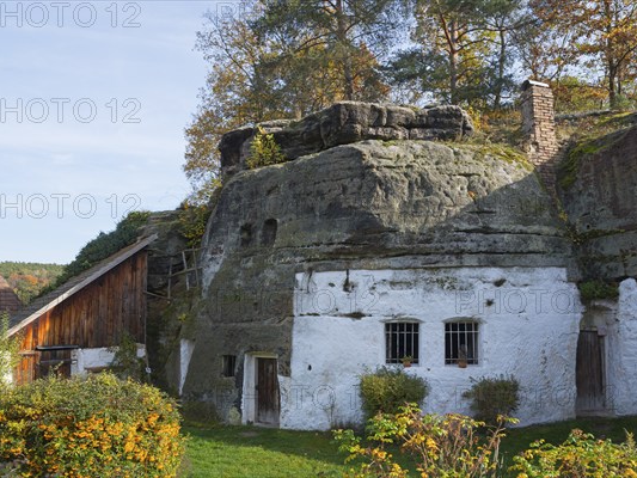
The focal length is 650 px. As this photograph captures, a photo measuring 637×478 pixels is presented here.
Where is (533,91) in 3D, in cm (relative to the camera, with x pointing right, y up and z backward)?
(519, 356, -1559)

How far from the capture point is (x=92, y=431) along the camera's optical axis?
8097mm

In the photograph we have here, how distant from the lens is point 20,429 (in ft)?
26.4

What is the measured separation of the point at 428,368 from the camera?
12.9 meters

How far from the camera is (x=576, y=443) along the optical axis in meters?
6.42

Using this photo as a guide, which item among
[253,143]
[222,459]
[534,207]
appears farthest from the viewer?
[253,143]

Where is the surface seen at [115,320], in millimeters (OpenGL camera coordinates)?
(-5323, -2145, -17189)

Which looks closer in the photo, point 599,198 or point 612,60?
point 599,198

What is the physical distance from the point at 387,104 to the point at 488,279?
195 inches

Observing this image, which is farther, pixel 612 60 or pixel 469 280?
pixel 612 60

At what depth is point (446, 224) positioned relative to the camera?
13233 mm

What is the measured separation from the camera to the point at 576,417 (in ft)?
44.4

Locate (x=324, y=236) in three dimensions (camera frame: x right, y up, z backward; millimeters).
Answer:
(125, 63, -13618)

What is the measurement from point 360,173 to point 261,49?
15.8 meters

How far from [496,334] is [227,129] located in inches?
693

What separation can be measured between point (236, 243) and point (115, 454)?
799 centimetres

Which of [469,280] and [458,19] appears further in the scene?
[458,19]

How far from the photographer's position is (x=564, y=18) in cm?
2546

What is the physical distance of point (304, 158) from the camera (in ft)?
48.7

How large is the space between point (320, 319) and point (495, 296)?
357cm

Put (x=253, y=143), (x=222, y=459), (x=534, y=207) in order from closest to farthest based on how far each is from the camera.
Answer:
(x=222, y=459) < (x=534, y=207) < (x=253, y=143)

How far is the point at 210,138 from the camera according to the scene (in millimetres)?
28302

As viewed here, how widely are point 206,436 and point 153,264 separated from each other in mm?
6690
